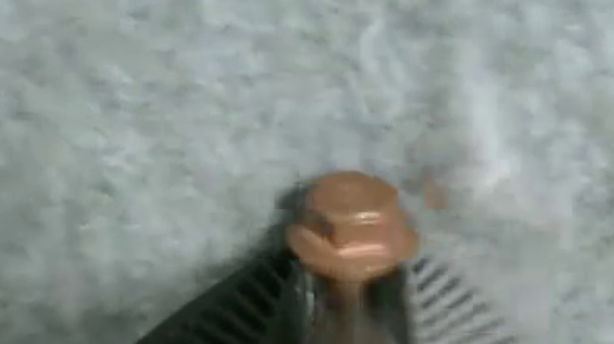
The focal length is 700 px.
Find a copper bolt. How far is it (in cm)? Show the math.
Pixel: (352, 227)
Endpoints: (306, 202), (406, 259)
Apparent span = √((406 − 306)² + (259 − 202)²) = 115 px
Actual span ≈ 1.9 cm
Depth = focal length × actual span ÷ apparent span = 700 × 1.9 ÷ 115 = 11.6 cm
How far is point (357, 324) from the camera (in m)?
0.12
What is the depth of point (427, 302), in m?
0.10
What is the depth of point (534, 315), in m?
0.13
